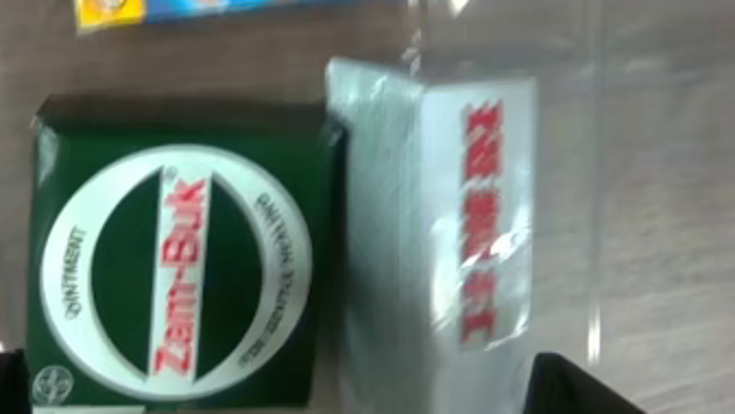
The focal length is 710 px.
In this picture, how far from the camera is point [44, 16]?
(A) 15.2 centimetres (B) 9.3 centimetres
(A)
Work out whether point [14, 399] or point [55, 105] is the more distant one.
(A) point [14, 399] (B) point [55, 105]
(B)
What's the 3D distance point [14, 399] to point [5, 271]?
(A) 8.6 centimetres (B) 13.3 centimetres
(A)
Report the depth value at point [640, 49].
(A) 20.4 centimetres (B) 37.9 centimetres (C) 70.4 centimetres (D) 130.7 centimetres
(A)
